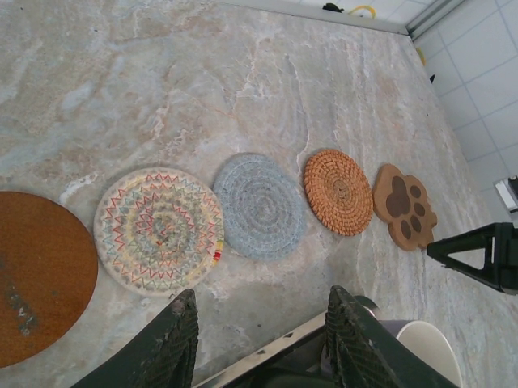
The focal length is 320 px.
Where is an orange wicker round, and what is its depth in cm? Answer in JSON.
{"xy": [338, 191], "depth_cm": 37.4}
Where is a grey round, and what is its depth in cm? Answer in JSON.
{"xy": [259, 208], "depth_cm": 31.2}
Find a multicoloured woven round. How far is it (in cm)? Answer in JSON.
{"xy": [159, 229], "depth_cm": 25.8}
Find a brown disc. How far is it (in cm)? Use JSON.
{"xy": [36, 275], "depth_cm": 20.5}
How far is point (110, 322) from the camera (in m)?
0.227
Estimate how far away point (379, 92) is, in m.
0.496
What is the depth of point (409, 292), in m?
0.391
